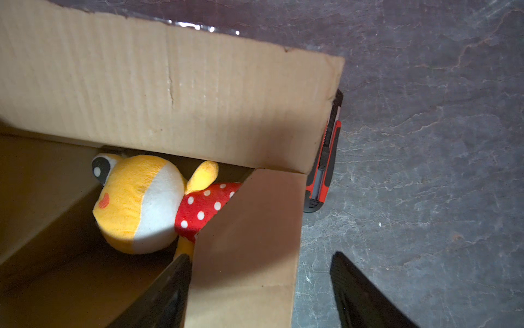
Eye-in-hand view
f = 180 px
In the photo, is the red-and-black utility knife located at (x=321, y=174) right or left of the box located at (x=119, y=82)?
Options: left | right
right
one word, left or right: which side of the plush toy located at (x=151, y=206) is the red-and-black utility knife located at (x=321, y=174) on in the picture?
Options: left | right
right
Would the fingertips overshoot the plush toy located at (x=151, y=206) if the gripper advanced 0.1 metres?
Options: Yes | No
Yes
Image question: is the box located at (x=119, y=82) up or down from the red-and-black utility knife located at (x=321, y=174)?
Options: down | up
up
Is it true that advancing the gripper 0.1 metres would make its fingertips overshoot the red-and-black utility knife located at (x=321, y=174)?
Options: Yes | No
No
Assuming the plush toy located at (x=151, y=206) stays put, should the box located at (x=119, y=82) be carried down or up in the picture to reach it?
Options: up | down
down
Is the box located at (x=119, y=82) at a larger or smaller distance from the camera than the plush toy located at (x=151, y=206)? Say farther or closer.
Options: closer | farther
closer
